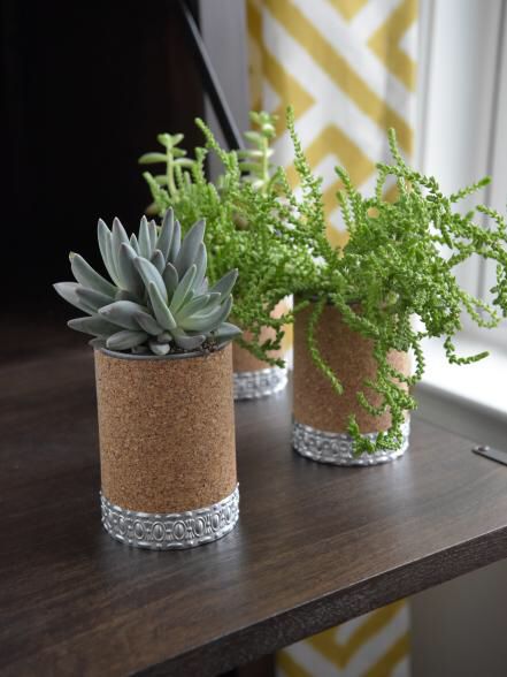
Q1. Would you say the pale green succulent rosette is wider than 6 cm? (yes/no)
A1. Yes.

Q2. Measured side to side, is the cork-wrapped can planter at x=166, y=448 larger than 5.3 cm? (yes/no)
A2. Yes.

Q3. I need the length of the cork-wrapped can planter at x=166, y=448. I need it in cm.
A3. ~10.6 cm.

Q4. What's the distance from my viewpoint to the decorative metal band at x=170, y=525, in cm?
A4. ~76.9 cm.

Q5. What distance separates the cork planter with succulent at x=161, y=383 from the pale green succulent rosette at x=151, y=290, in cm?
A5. ~5.5 cm.

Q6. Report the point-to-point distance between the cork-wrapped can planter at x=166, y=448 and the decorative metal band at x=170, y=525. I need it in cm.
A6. ~4.6 cm.

